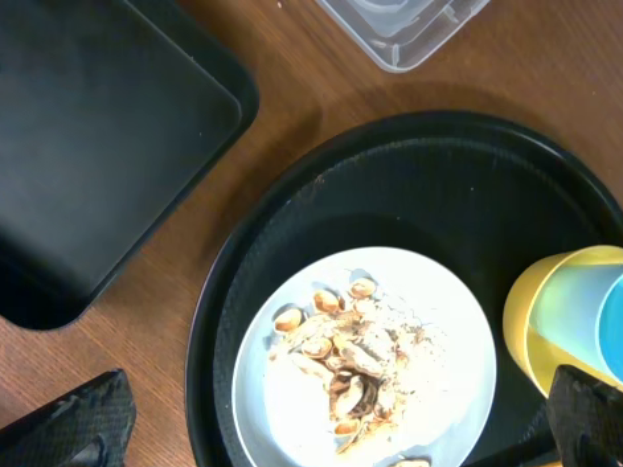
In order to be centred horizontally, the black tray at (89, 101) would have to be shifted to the right.
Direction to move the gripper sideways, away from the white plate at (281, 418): right.
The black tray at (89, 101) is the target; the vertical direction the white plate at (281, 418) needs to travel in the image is up.
